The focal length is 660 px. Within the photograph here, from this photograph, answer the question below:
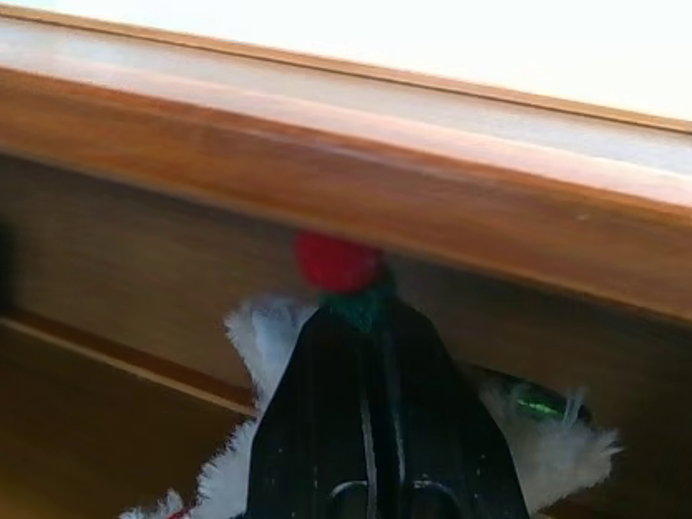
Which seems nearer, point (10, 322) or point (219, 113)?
point (219, 113)

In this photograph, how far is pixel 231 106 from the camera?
0.251ft

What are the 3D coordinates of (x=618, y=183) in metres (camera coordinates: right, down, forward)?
(0.028, -0.008, 0.068)

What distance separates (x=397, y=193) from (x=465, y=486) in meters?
0.03

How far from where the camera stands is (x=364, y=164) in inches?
2.76

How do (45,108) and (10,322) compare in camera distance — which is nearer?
(45,108)

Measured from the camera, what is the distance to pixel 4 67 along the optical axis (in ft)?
0.28

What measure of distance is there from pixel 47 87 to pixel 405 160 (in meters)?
0.05

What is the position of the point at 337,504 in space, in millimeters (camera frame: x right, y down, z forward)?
(-1, 25, 65)

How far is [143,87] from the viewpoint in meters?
0.08

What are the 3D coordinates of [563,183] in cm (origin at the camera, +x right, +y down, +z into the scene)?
(2.1, -0.8, 6.6)

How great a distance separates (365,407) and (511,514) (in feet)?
0.06

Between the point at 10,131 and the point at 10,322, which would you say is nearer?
the point at 10,131

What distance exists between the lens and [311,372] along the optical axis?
8.1 cm

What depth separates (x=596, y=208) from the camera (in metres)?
0.07

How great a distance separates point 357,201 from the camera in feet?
0.23

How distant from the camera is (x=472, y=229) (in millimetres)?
68

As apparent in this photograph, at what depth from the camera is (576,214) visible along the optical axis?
66mm

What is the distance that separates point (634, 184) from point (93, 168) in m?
0.06

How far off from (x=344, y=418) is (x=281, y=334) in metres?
0.04
